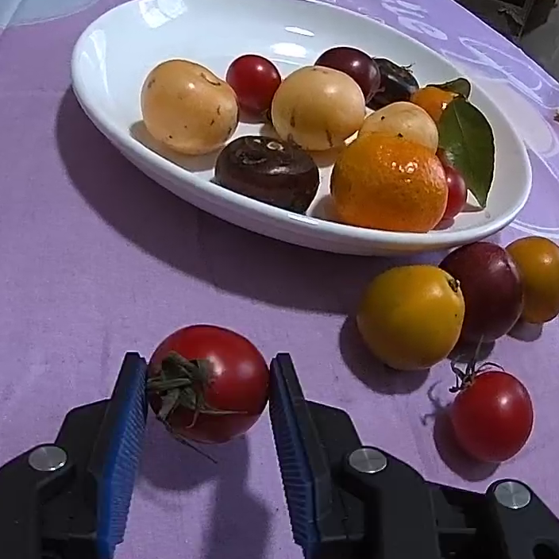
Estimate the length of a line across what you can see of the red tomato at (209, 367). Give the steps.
Actual size ≈ 2.7 cm
Endpoints: (200, 442), (215, 326)
Apparent size = √((215 − 200)² + (442 − 326)²) = 117 px
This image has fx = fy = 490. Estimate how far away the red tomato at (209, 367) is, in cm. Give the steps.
Depth = focal length × actual size ÷ apparent size = 490 × 2.7 ÷ 117 = 11.3 cm
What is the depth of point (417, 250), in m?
0.16
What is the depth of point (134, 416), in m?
0.10
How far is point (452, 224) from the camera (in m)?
0.21
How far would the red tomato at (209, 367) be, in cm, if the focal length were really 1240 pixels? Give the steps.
Depth = focal length × actual size ÷ apparent size = 1240 × 2.7 ÷ 117 = 28.6 cm
